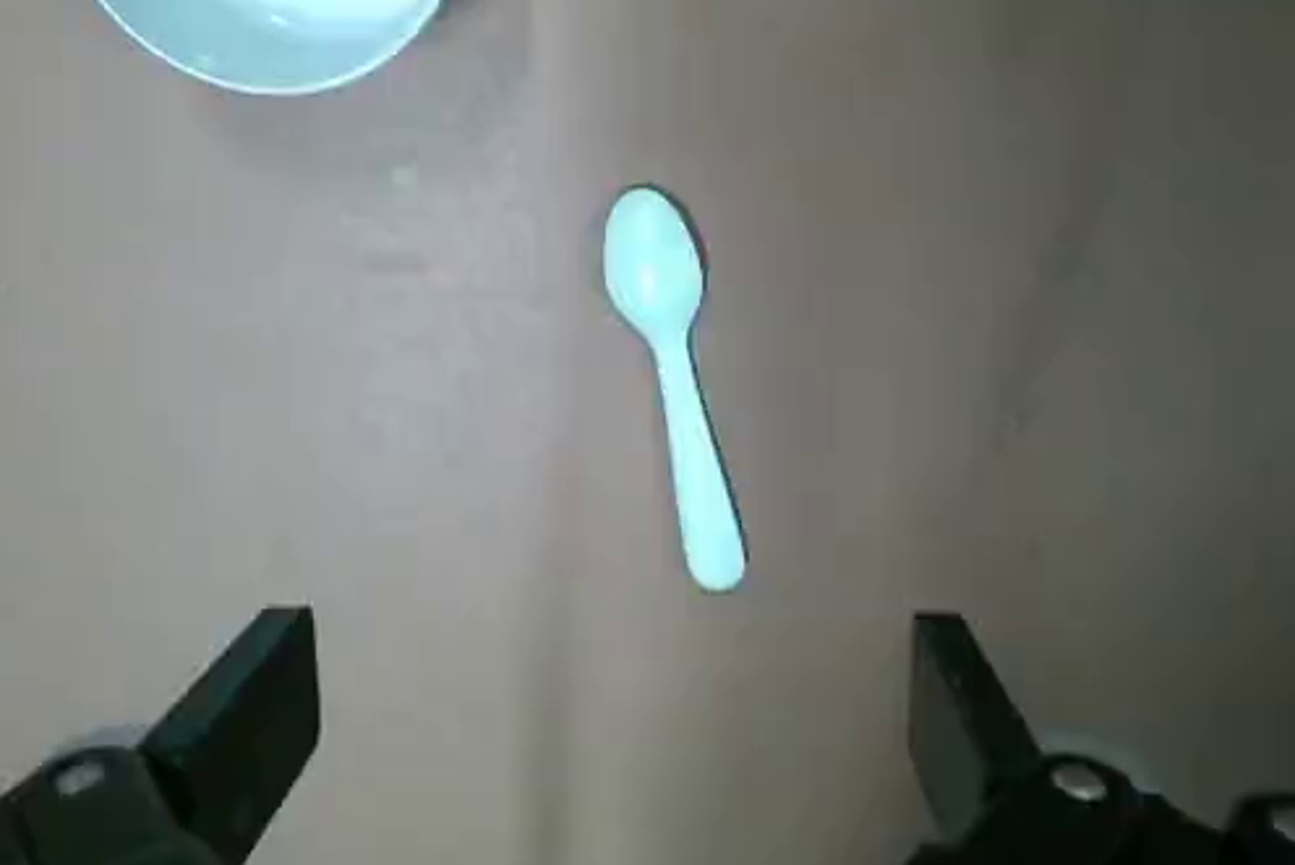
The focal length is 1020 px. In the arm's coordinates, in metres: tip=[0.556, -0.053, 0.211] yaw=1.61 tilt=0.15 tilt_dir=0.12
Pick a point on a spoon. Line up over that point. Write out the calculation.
Spoon: pixel (654, 270)
Where the gripper would land: (650, 283)
Offset right in the image ≈ 0.001 m
Offset up in the image ≈ 0.005 m
Image right, in the arm's axes = (cos(yaw), sin(yaw)) = (cos(1.61), sin(1.61)) = (-0.039, 0.999)
Image up, in the arm's axes = (-sin(yaw), cos(yaw)) = (-0.999, -0.039)
Move = offset right × image right + offset up × image up = 0.001 × (-0.039, 0.999) + 0.005 × (-0.999, -0.039) = (-0.005, 0.001) m
Target = tip + move = (0.556, -0.053) + (-0.005, 0.001) = (0.551, -0.052) m
Length of the move = √((-0.005)² + 0.001²) = 0.005 m
Already lined up (within 0.02 m)? 0.005 < 0.02, so yes
